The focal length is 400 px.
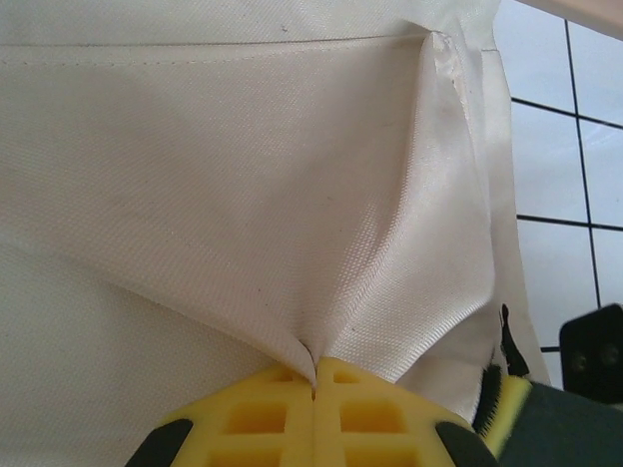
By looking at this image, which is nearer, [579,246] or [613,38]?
[579,246]

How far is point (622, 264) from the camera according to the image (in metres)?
0.341

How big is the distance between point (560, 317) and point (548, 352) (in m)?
0.030

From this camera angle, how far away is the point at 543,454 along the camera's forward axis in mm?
112

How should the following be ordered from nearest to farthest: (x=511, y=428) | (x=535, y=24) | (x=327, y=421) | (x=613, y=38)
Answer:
(x=327, y=421)
(x=511, y=428)
(x=535, y=24)
(x=613, y=38)

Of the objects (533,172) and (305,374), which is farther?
(533,172)

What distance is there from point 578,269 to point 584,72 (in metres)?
0.189

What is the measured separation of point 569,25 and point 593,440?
1.295ft

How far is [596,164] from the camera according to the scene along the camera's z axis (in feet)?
1.150

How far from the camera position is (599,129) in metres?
0.361

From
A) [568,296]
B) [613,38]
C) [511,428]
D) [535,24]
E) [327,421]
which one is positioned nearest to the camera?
[327,421]

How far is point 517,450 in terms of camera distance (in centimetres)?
11.2

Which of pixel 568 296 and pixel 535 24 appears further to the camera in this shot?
pixel 535 24

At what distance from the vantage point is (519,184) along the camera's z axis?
0.311 meters

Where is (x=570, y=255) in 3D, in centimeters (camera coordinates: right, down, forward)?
(21.1, 1.8, 31.9)

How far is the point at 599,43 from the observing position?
0.381 m

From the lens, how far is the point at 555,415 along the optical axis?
11.7cm

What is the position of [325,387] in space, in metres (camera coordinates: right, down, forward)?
(0.003, 0.030, 0.076)

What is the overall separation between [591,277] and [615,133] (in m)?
0.148

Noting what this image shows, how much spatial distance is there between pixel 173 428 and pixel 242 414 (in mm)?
14

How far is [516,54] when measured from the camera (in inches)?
13.20

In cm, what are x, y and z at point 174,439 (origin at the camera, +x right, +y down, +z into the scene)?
(-2.1, 3.1, 5.9)
